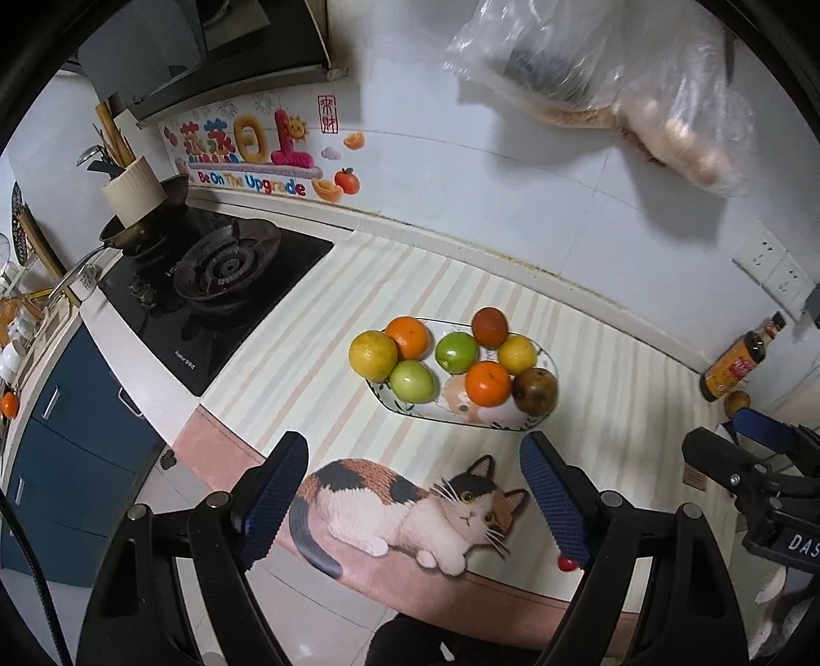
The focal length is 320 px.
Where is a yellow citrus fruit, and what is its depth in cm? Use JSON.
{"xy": [371, 354], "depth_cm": 38.0}
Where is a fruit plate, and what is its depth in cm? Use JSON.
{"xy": [451, 408], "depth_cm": 41.9}
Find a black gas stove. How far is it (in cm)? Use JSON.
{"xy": [237, 273], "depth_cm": 53.7}
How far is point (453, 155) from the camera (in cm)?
43.3
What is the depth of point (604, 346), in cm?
49.3
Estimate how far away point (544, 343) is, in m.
0.49
